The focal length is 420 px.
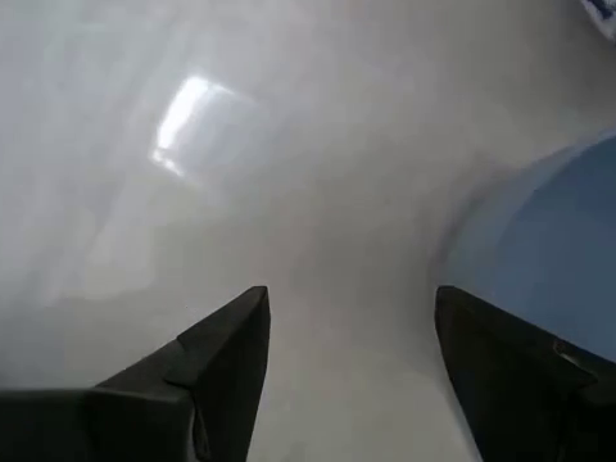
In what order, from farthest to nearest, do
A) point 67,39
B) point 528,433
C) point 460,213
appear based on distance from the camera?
point 460,213
point 67,39
point 528,433

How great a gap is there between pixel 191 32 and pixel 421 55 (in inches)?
3.94

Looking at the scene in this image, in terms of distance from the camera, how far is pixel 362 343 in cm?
20.3

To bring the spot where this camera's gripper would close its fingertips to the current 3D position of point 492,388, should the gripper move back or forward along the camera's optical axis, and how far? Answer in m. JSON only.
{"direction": "back", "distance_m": 0.031}

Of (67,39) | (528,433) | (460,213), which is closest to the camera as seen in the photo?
(528,433)

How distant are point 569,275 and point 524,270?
2.5 cm

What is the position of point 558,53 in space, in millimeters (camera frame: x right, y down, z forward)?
(121, -86, 198)

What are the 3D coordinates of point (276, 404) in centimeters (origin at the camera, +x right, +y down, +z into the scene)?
(-1.5, 8.5, 20.2)

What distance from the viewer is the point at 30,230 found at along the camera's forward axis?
17.3 cm

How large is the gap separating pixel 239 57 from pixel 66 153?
8.3 centimetres

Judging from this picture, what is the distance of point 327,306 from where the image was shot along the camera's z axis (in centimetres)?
20.1

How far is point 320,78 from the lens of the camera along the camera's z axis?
0.182 meters

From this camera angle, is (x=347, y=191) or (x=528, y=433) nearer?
(x=528, y=433)

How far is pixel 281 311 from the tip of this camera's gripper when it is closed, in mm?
95

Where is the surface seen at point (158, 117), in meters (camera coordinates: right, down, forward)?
(-0.063, -0.048, 0.176)

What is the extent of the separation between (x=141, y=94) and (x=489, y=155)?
0.524 ft

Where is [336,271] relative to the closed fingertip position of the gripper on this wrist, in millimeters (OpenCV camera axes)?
(2, -1, 91)

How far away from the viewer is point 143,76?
0.172 m

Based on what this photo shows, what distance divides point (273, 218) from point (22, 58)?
0.392 feet

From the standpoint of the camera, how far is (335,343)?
0.203m

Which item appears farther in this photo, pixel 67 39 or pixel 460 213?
pixel 460 213

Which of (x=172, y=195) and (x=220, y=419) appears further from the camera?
(x=172, y=195)

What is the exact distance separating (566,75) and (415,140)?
0.084 m

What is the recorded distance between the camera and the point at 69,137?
6.81 inches

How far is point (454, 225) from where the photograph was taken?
20.2 centimetres

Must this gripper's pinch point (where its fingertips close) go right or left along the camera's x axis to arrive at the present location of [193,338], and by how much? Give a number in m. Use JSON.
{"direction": "left", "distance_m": 0.033}

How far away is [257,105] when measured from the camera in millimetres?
181
